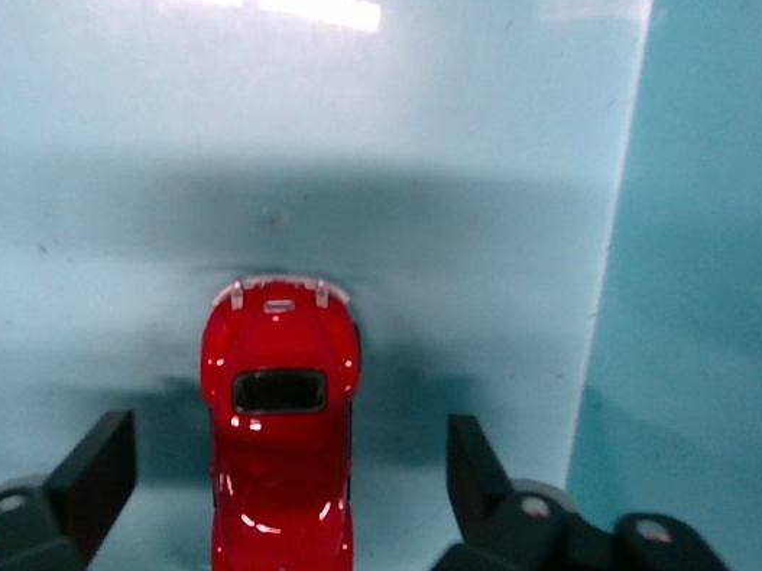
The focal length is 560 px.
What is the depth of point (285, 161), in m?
0.165
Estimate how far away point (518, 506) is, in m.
0.106
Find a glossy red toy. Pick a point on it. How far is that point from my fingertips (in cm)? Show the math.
Where the fingertips would meet: at (296, 431), depth: about 16.4 cm
Glossy red toy: at (279, 347), depth: about 14.5 cm
Forward = object depth - fingertip depth = 14.5 - 16.4 = -1.9 cm
Right of the fingertips: about -0.3 cm
Down from the fingertips: about -2.9 cm
Total distance = sqrt(forward^2 + right^2 + down^2) = sqrt((-1.9)^2 + (-0.3)^2 + (-2.9)^2) = 3.5 cm
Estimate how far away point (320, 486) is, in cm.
14.7
